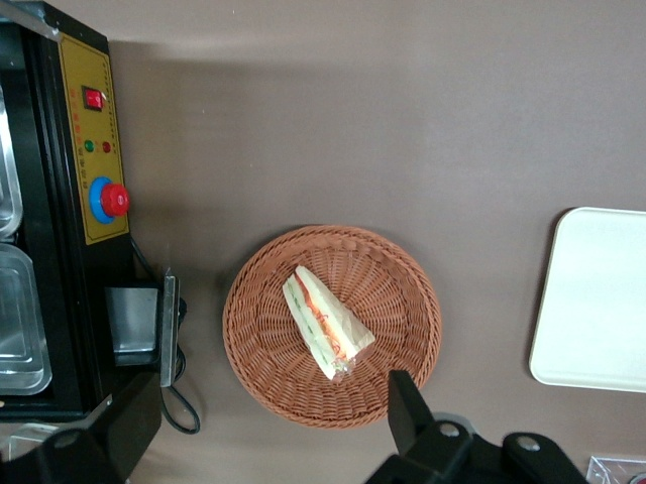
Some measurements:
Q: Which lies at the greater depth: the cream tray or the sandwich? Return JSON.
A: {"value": "cream tray"}
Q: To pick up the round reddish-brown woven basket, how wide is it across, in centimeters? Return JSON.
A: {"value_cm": 28.9}
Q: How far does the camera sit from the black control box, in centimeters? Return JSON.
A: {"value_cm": 45.2}
